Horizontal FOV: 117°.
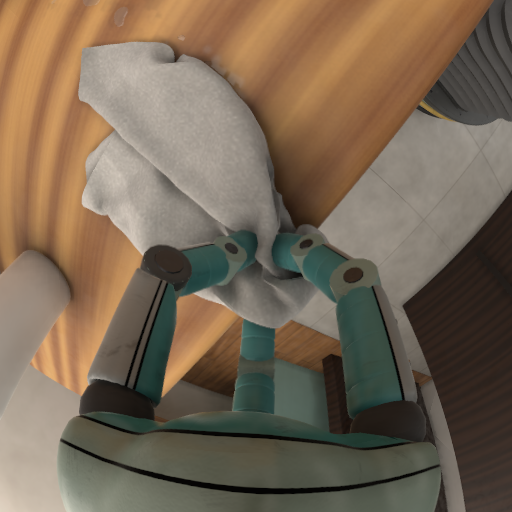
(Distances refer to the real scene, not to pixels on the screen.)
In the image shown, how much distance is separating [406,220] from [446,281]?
44.1cm

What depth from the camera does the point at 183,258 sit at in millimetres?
86

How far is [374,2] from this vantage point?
0.238 ft

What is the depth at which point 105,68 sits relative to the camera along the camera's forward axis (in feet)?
0.324

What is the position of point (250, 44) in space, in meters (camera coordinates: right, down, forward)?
(-0.003, -0.107, 0.096)

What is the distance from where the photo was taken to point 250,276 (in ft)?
0.415

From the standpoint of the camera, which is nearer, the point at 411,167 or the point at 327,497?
the point at 327,497

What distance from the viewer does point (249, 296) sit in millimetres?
123

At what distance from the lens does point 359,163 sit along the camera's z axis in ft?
0.429

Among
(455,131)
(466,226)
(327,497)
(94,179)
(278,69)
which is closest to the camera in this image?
(327,497)

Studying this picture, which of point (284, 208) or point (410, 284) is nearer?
point (284, 208)

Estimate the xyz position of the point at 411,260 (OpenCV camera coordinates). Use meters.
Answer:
(0.774, 0.022, 1.084)

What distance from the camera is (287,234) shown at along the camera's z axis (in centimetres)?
12.5

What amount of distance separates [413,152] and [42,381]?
8.381 ft

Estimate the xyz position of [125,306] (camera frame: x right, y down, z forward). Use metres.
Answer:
(-0.036, 0.014, 0.062)

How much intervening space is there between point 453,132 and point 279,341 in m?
1.439

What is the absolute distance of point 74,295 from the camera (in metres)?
0.213

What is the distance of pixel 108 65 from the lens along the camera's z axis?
9.8 cm

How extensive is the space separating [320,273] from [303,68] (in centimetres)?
10.3

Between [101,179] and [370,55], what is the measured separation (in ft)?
0.570

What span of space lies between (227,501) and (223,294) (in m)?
0.110

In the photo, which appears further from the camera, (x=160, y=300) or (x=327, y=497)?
(x=160, y=300)

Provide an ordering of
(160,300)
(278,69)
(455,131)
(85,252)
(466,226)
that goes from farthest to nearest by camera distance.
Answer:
1. (466,226)
2. (455,131)
3. (85,252)
4. (278,69)
5. (160,300)
